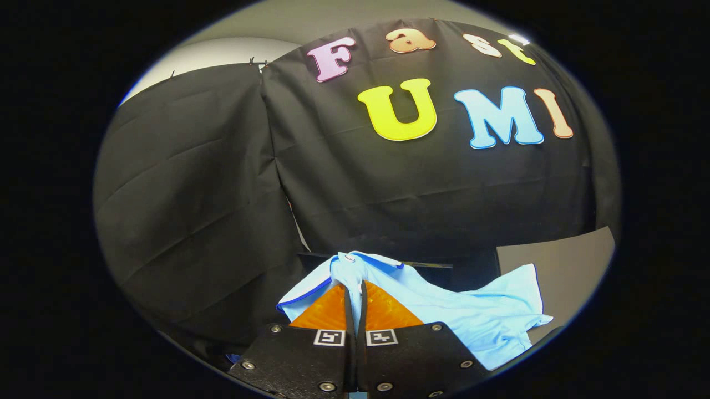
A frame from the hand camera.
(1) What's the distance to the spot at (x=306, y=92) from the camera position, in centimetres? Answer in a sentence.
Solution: The distance from the camera to the spot at (x=306, y=92) is 69.3 cm.
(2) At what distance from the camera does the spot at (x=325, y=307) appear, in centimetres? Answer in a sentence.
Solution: Relative to the camera, the spot at (x=325, y=307) sits at a depth of 9.7 cm.
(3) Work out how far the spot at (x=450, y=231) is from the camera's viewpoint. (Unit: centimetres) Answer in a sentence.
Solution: The spot at (x=450, y=231) appears at a camera distance of 76.2 cm.
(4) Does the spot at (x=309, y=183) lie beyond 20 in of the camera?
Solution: yes
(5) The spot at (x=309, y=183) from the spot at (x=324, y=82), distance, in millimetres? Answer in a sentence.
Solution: The vector from the spot at (x=309, y=183) to the spot at (x=324, y=82) has a length of 591 mm.
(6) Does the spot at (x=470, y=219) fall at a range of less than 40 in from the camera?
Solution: yes
